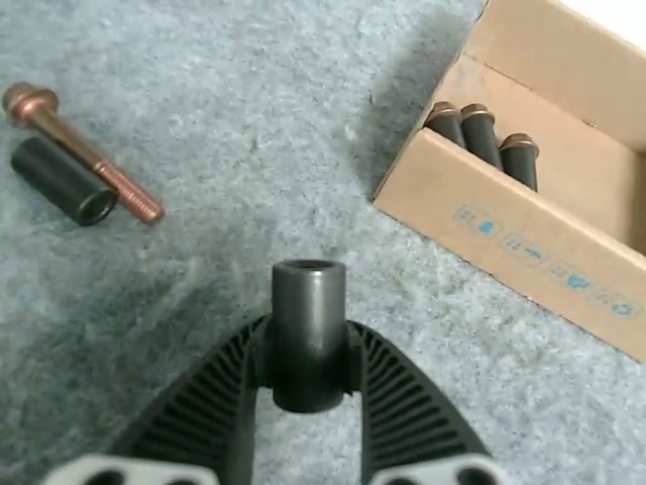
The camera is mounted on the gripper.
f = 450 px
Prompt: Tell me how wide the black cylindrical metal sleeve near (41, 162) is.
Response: 1.6 cm

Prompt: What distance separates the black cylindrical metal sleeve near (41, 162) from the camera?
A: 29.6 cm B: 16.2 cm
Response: B

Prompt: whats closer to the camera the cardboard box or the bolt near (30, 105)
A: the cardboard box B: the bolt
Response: B

